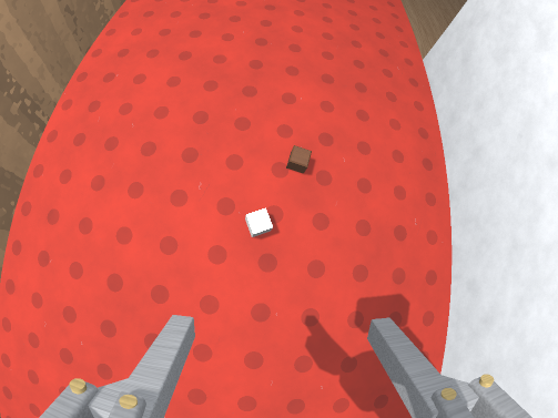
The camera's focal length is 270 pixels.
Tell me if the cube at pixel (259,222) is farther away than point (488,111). Nope
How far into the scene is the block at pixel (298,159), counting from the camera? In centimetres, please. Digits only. 32.7
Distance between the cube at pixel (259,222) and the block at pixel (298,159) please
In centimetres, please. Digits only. 9.2
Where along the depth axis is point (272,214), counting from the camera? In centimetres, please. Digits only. 32.9
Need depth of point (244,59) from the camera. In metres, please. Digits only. 0.386
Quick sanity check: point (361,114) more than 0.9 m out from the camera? Nope
